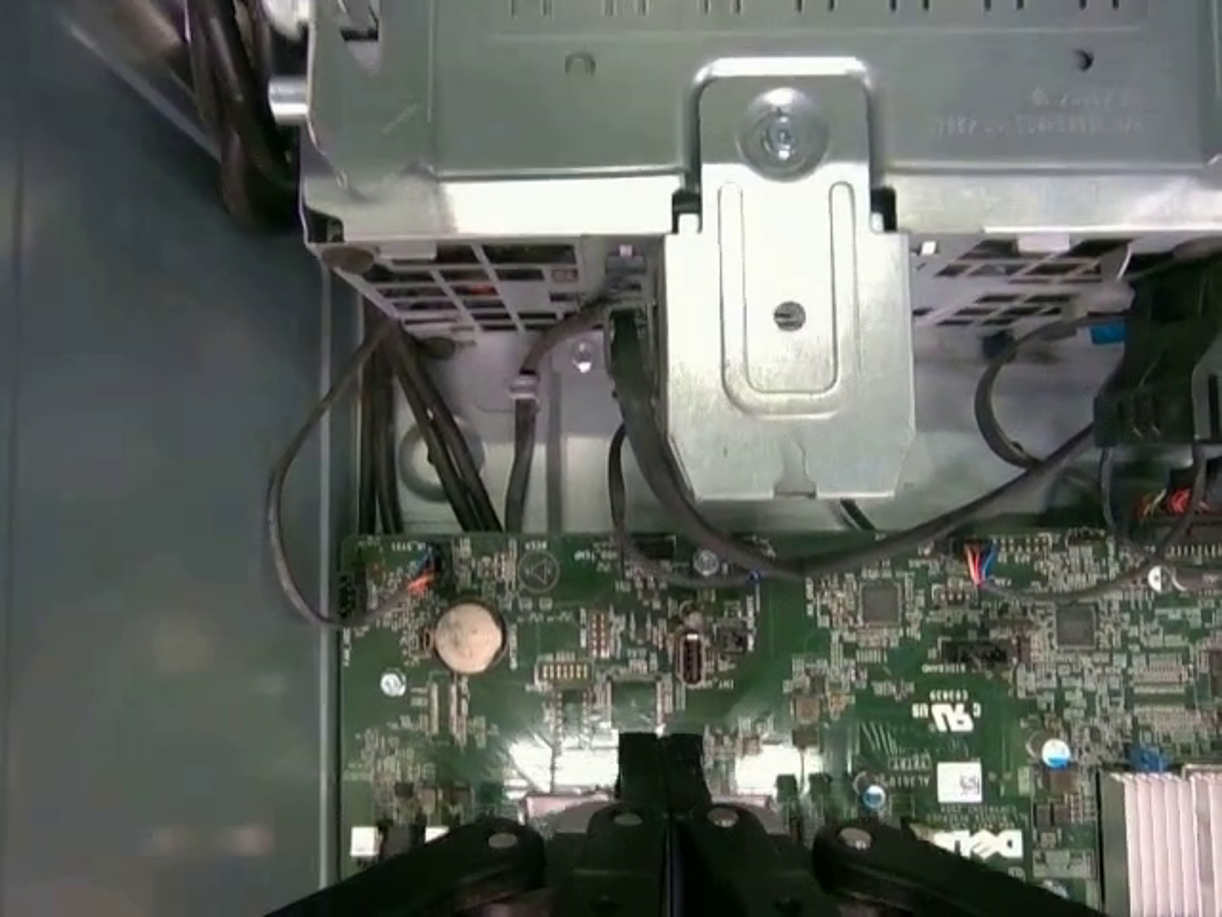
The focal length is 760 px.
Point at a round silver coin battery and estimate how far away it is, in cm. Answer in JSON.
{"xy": [466, 633], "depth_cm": 22.1}
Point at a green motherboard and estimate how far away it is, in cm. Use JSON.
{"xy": [862, 669], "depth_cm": 22.5}
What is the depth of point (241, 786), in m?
0.174
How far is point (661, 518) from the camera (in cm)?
23.9
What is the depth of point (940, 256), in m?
0.166
